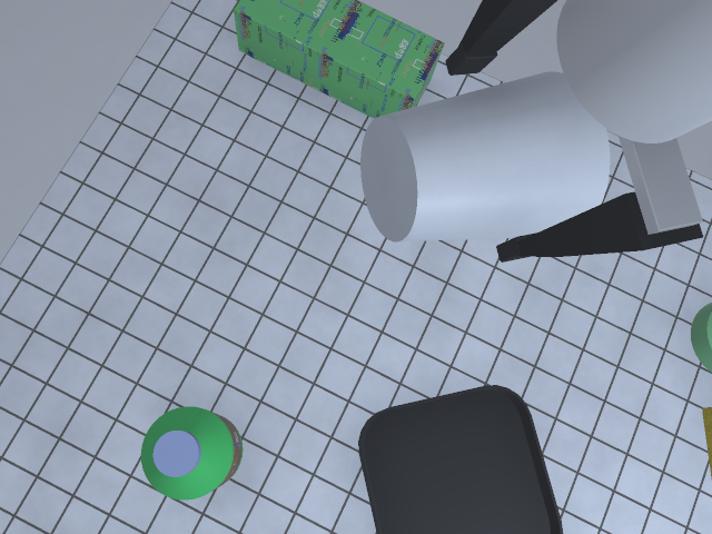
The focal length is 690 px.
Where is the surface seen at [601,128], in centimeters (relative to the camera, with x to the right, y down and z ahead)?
(12.2, -6.9, 34.6)

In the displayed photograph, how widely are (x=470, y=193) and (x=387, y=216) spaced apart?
0.155 ft

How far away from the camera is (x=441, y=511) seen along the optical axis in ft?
2.000

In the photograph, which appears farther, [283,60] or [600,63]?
[283,60]

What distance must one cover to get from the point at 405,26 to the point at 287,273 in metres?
0.259

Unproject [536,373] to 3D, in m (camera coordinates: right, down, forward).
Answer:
(0.170, 0.100, 0.652)

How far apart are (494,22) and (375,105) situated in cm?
36.7

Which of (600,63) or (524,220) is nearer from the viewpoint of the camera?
(600,63)

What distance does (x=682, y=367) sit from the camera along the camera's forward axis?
0.666 m

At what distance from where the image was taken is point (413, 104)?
650 millimetres

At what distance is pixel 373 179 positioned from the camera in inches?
14.38

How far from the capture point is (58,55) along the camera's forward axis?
1.579 meters

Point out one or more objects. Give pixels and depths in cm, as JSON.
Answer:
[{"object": "cup", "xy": [485, 162], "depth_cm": 33.0}, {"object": "box", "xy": [340, 50], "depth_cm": 63.8}, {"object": "bottle", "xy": [190, 453], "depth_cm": 45.2}]

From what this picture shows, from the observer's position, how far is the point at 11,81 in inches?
61.12

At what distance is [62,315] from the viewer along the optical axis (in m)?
0.624

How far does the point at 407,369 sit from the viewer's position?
0.641 metres

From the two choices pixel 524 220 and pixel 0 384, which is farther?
pixel 0 384

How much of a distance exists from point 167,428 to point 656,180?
36.4 cm
